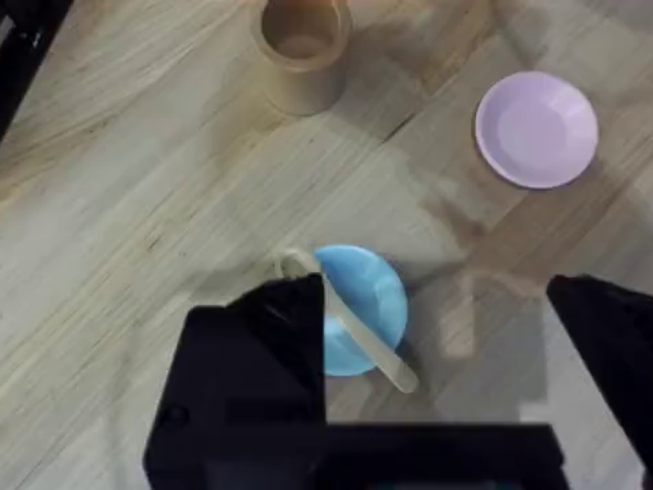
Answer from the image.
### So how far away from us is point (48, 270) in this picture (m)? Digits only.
0.309

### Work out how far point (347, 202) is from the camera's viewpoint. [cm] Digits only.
32.2

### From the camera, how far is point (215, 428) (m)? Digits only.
0.109

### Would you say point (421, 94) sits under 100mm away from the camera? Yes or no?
No

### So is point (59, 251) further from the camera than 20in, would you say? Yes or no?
No

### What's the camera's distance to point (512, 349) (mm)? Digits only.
308

